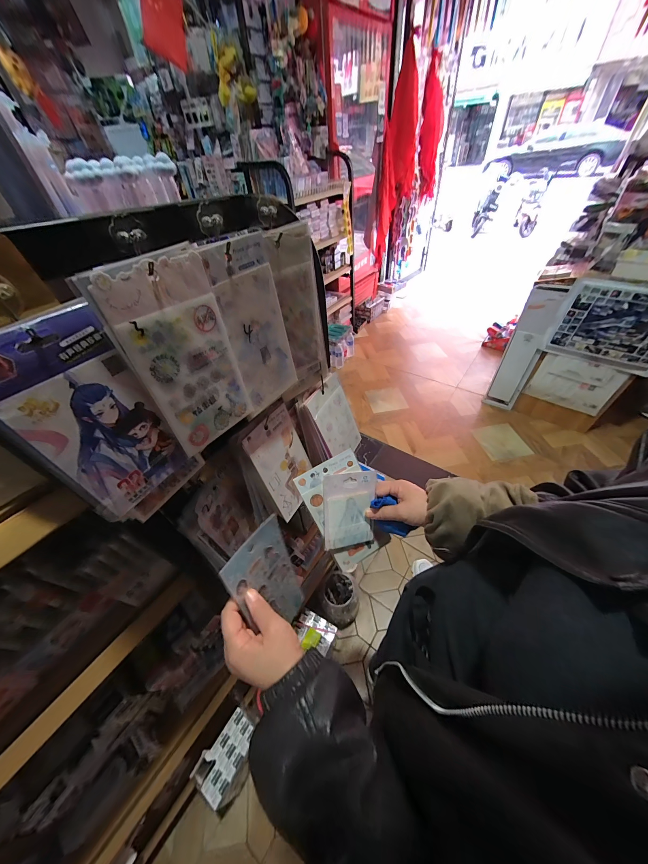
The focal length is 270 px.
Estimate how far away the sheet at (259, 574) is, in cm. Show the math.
Edge pixels: (256, 529), (290, 624)
Physical span ≈ 13.5 cm
Apparent span = sqrt((290 - 256)^2 + (624 - 529)^2) = 101 px
Depth = focal length * physical span / apparent span = 270 * 13.5 / 101 = 36.1 cm
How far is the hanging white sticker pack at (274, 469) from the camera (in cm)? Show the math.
Edge pixels: (281, 404), (288, 522)
Physical span ≈ 20.0 cm
Apparent span = sqrt((288 - 281)^2 + (522 - 404)^2) = 118 px
Depth = focal length * physical span / apparent span = 270 * 20.0 / 118 = 45.8 cm
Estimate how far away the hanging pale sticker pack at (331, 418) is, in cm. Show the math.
Edge pixels: (331, 374), (355, 452)
Physical span ≈ 16.0 cm
Apparent span = sqrt((355 - 331)^2 + (452 - 374)^2) = 82 px
Depth = focal length * physical span / apparent span = 270 * 16.0 / 82 = 52.7 cm
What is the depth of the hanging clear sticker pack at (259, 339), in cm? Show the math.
Edge pixels: (238, 274), (275, 401)
Physical span ≈ 16.5 cm
Apparent span = sqrt((275 - 238)^2 + (401 - 274)^2) = 132 px
Depth = focal length * physical span / apparent span = 270 * 16.5 / 132 = 33.8 cm
